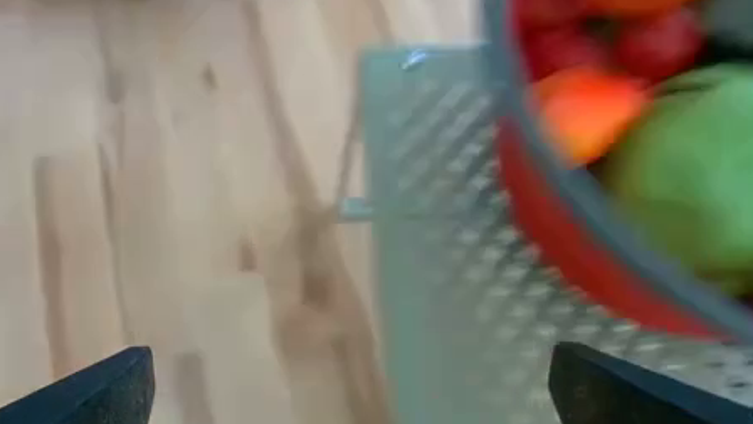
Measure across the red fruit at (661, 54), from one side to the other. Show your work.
Actual size ≈ 1.9 cm
Edge pixels: (652, 15), (667, 76)
Apparent size = √((667 - 652)² + (76 - 15)²) = 63 px
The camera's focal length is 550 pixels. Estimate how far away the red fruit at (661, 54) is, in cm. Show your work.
Distance = focal length · actual size / apparent size = 550 · 1.9 / 63 = 16.6 cm
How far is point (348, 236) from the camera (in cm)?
36.0
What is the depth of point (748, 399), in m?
0.198
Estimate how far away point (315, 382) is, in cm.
32.7
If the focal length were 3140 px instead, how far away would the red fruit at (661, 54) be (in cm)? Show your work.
Distance = focal length · actual size / apparent size = 3140 · 1.9 / 63 = 94.7 cm
